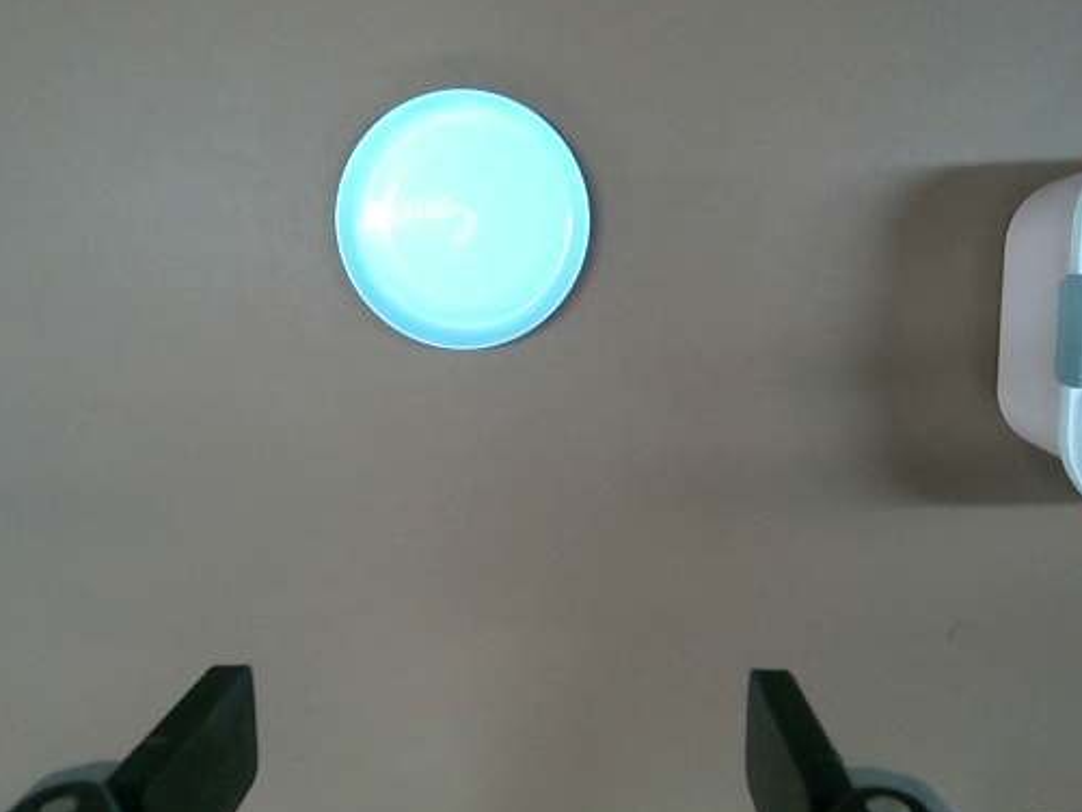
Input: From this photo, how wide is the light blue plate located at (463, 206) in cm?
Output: ~18.5 cm
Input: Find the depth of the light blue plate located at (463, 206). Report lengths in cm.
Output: ~61.6 cm
